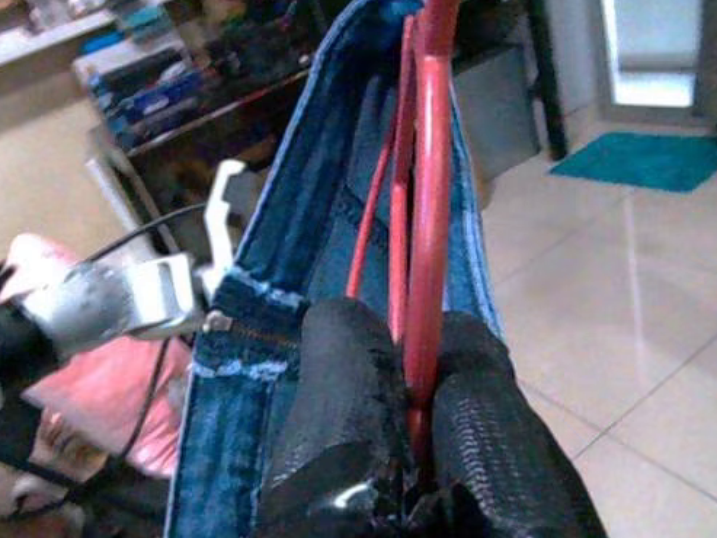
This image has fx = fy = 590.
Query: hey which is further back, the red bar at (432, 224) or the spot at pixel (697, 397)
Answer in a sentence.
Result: I think the spot at pixel (697, 397).
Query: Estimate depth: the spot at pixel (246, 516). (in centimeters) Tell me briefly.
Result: 24.2 cm from the camera.
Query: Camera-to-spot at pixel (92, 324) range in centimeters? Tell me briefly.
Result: Somewhere near 40.3 cm.
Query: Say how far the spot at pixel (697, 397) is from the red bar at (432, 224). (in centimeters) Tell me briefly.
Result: 112.1 cm
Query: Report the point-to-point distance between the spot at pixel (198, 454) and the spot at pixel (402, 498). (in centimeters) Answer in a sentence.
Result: It's about 19.8 cm.
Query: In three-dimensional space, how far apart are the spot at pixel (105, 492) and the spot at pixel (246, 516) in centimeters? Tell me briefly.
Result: Just about 68.5 cm.
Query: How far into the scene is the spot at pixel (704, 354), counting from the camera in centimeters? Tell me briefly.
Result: About 106.8 cm from the camera.
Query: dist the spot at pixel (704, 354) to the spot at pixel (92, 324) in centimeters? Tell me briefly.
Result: Somewhere around 106.5 cm.
